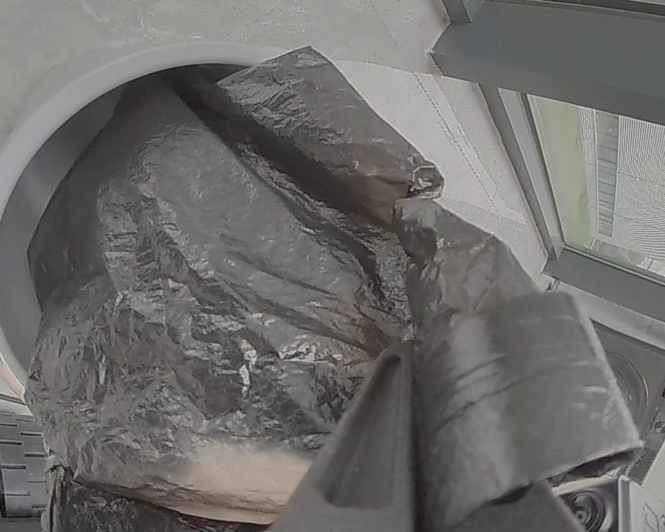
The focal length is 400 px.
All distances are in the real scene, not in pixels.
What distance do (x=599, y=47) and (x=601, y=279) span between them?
1497mm

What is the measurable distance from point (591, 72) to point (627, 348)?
1.685 m

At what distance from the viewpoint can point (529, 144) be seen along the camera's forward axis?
91.4 cm

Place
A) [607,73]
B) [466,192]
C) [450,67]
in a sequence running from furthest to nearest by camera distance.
1. [466,192]
2. [450,67]
3. [607,73]

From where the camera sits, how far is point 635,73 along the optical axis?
382 millimetres

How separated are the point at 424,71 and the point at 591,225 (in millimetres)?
1140

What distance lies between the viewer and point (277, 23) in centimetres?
40.0

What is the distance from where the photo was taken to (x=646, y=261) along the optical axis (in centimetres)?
134.2

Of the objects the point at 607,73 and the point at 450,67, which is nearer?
the point at 607,73

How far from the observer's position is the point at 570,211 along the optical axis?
4.309ft

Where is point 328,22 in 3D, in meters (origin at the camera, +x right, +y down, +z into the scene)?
(-0.014, -0.296, 0.440)

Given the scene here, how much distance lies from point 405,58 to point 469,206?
47.0cm

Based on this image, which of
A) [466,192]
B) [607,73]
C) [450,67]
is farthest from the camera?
[466,192]

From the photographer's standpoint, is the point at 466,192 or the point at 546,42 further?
the point at 466,192

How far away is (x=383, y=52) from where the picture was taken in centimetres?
52.0

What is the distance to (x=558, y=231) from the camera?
1477mm

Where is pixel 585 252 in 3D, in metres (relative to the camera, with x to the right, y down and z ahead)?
(1.124, -0.004, 1.609)

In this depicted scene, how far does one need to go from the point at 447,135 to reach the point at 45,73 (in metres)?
0.655

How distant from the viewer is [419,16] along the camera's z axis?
20.70 inches

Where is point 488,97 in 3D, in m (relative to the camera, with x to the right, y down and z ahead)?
(0.325, -0.344, 0.744)

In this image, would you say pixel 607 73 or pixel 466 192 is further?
pixel 466 192

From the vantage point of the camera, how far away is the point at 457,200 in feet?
2.880

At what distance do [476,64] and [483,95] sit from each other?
0.238 metres
